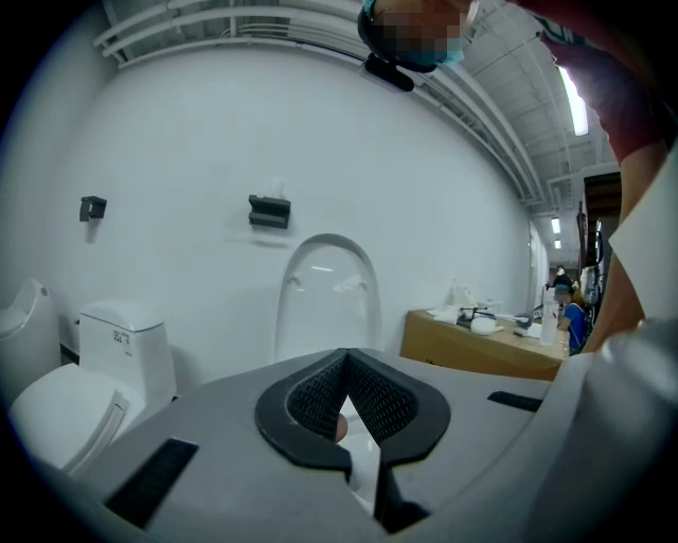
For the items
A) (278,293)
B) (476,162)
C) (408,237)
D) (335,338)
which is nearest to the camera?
(278,293)

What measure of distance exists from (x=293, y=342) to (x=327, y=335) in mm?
113

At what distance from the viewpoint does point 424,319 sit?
2.484 ft

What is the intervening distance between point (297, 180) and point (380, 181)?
1.513 feet

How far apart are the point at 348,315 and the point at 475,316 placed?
0.742 metres

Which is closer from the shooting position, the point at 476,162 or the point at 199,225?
the point at 199,225

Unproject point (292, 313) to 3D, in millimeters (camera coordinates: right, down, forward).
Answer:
(-153, 137, 471)

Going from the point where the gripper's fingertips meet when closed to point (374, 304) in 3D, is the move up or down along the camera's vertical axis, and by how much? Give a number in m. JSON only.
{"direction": "down", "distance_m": 0.082}

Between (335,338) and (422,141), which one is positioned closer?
(335,338)

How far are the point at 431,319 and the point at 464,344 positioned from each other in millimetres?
208

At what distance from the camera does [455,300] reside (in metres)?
1.014

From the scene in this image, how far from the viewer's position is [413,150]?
3.047 ft

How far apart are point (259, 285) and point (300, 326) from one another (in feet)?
0.966

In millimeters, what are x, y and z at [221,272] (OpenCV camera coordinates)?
(-507, 14, 580)

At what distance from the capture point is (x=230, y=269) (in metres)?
0.593

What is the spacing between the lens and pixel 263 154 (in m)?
0.619

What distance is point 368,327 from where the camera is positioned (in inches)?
22.57

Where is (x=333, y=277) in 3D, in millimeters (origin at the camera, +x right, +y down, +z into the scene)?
(-33, 30, 551)

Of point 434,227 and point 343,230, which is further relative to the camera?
point 434,227

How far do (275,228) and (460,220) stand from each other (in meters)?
1.323

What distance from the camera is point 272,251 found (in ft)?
2.137

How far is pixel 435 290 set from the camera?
98.1cm

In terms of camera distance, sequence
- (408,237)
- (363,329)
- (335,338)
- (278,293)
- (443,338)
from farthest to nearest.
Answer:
(408,237)
(443,338)
(363,329)
(335,338)
(278,293)

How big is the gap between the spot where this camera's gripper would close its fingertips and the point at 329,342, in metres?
0.442

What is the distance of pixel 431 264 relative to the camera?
96.2cm

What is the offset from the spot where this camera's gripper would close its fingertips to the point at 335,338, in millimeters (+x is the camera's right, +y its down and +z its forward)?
(-33, 184, 405)

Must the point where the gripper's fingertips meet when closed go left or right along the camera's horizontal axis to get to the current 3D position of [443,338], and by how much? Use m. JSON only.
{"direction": "right", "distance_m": 0.449}
